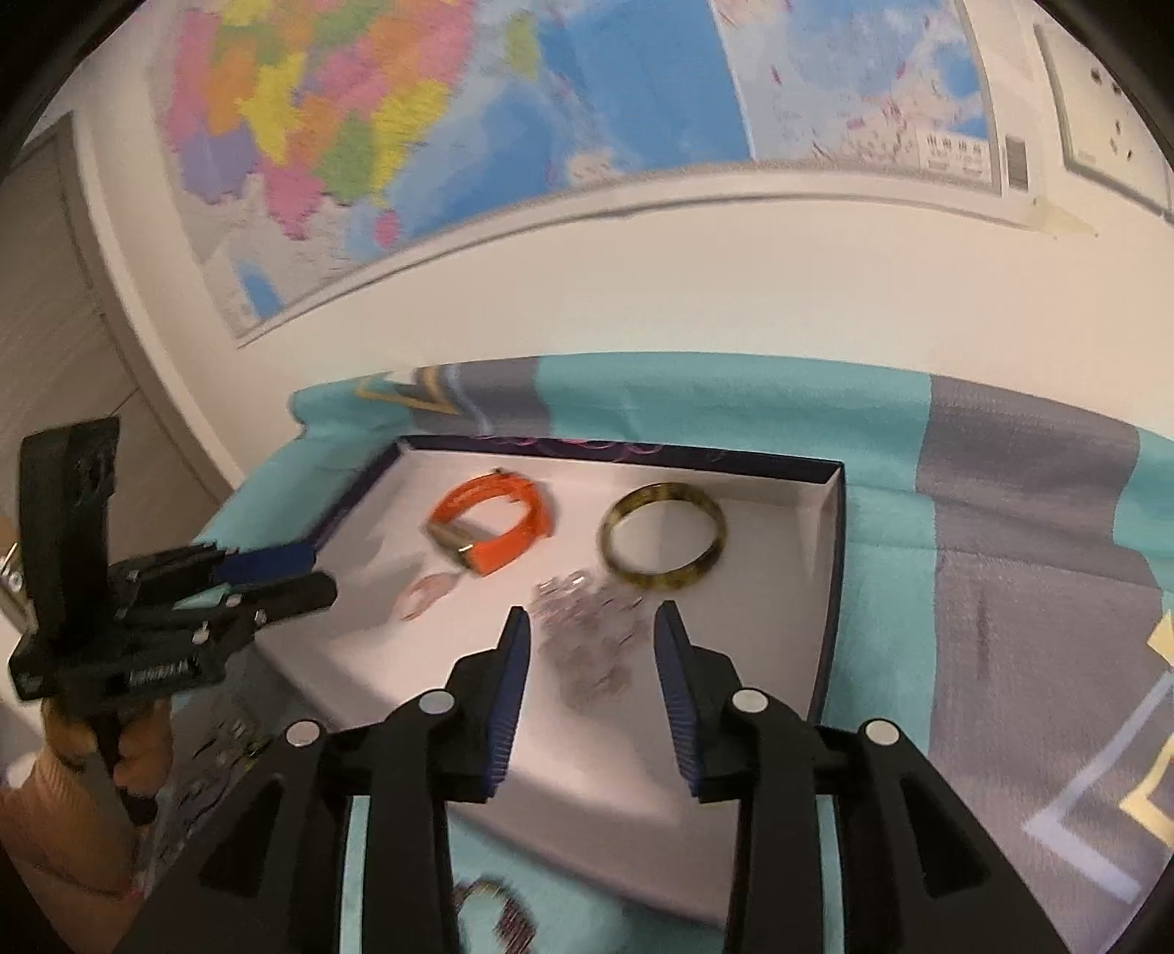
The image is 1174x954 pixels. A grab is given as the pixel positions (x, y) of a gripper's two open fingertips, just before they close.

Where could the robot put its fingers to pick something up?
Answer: [[426, 564], [551, 484]]

